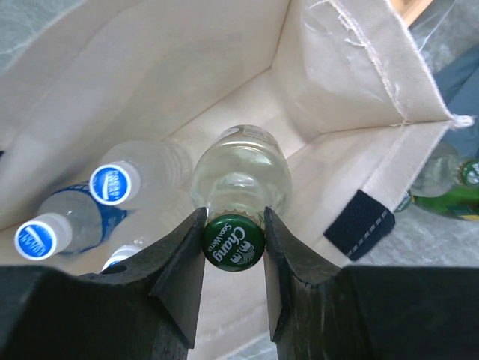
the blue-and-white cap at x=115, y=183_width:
0.035 m
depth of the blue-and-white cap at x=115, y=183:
0.208 m
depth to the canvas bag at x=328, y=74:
0.234 m
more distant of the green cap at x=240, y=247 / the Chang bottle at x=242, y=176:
The Chang bottle
